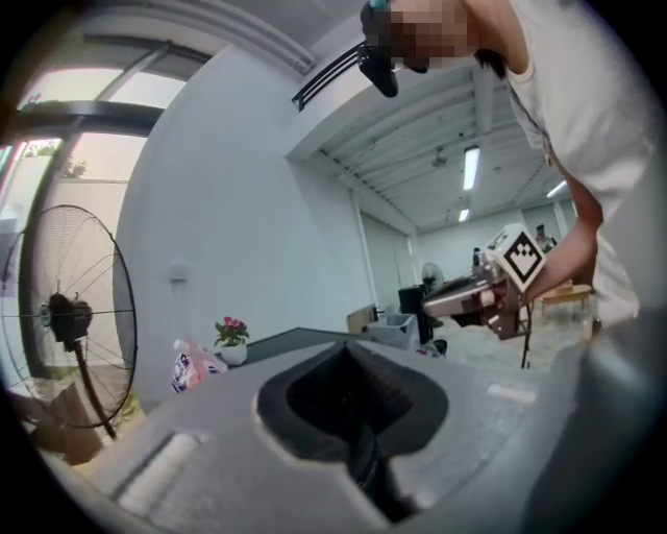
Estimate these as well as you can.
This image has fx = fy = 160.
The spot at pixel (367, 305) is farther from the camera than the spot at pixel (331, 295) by 0.39 m.
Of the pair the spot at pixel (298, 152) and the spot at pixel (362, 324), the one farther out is the spot at pixel (362, 324).
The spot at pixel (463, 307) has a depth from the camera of 0.18 m.
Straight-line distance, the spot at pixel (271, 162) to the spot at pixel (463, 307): 1.39 m.
